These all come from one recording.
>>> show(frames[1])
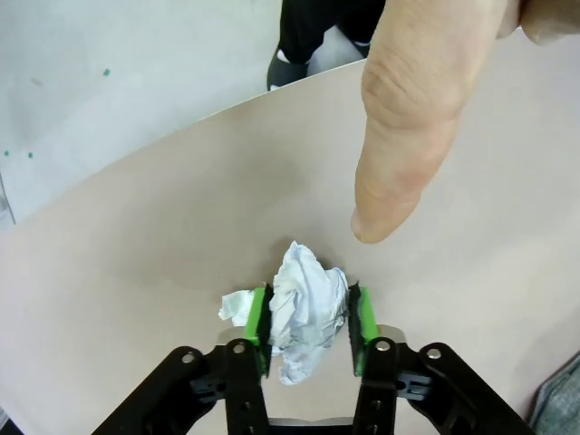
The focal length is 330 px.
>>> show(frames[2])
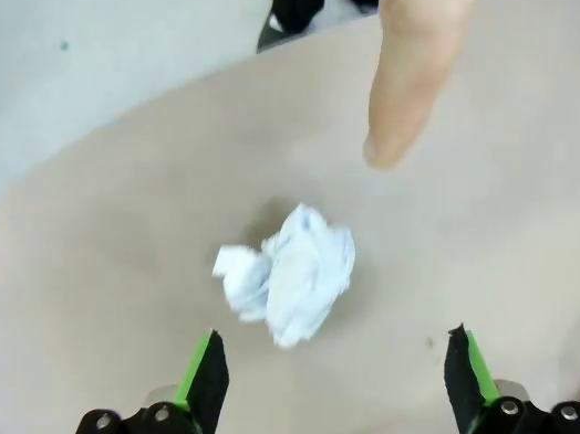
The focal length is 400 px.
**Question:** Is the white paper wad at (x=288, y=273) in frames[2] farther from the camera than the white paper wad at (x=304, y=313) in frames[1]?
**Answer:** yes

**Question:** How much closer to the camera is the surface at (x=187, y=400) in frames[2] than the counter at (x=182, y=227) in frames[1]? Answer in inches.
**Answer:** 1.8 inches

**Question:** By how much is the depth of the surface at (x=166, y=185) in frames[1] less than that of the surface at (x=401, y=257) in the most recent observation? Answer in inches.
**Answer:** 2.0 inches

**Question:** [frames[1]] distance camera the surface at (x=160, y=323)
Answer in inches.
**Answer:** 6.2 inches

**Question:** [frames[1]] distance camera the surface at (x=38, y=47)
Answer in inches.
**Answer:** 31.3 inches

